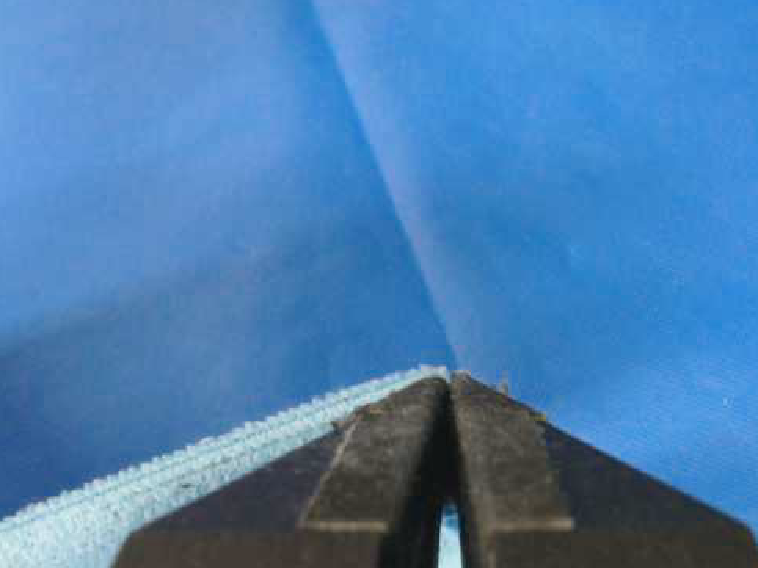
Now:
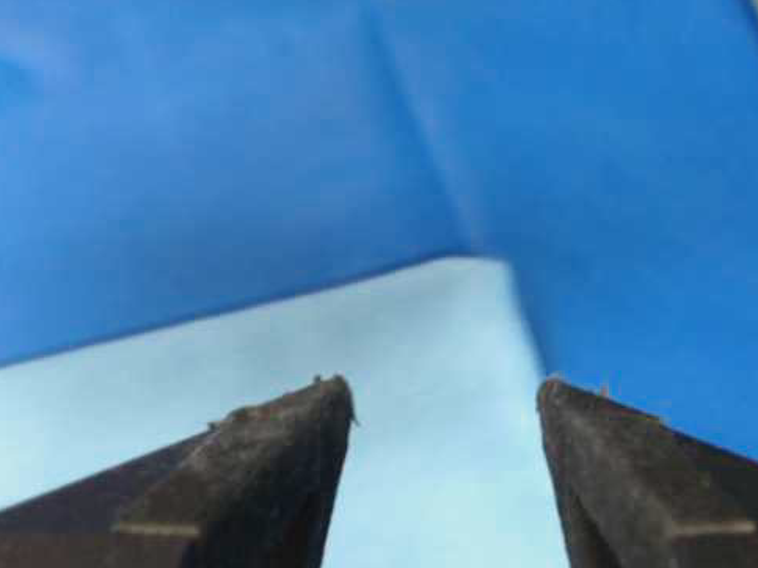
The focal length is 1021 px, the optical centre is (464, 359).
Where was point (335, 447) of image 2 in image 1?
on the gripper
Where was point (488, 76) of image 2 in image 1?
out of view
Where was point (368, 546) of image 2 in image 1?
out of view
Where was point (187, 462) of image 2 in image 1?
on the gripper
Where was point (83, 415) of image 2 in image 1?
out of view
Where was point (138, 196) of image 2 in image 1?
out of view
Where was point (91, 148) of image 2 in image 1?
out of view
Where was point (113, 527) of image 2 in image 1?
on the gripper
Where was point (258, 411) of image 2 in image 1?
on the gripper
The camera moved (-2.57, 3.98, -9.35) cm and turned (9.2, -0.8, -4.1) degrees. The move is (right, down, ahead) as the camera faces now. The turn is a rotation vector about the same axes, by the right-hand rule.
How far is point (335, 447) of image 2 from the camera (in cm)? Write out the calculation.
Same point in image 1: it moves with the camera, so can't triangulate
Estimated depth ≈ 14.1 cm
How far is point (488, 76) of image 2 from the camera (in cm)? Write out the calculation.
Same point in image 1: out of view, so can't triangulate
Estimated depth ≈ 38.4 cm
